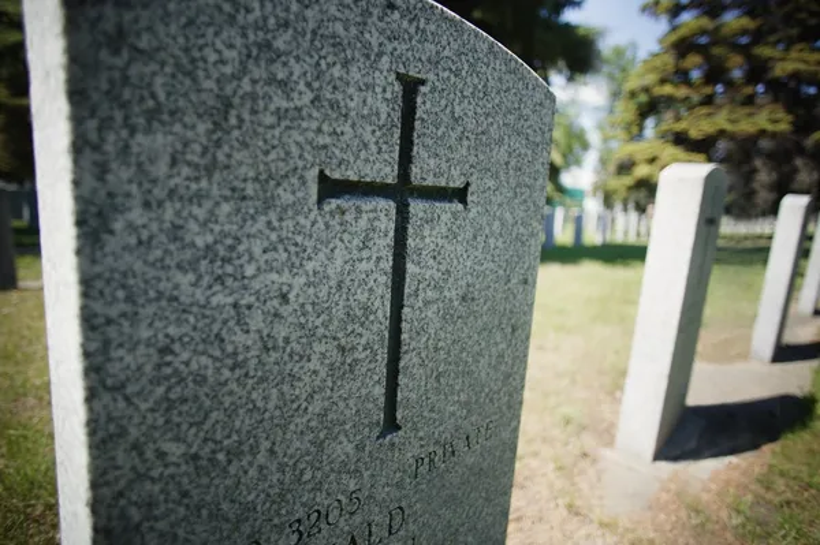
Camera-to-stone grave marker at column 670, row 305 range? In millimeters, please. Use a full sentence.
The depth of the stone grave marker at column 670, row 305 is 1196 mm.
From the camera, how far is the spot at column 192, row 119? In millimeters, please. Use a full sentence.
The spot at column 192, row 119 is at a depth of 475 mm.
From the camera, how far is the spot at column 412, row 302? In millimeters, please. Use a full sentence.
The depth of the spot at column 412, row 302 is 643 mm.
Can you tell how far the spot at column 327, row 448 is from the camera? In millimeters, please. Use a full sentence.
Relative to the camera, the spot at column 327, row 448 sits at a depth of 588 mm.
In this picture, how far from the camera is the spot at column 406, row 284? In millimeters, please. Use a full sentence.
Along the camera's viewing axis, the spot at column 406, row 284 is 634 mm out.
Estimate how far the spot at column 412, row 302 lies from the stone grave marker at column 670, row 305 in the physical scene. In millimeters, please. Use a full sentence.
Going straight from the stone grave marker at column 670, row 305 to the spot at column 412, row 302 covers 841 mm.
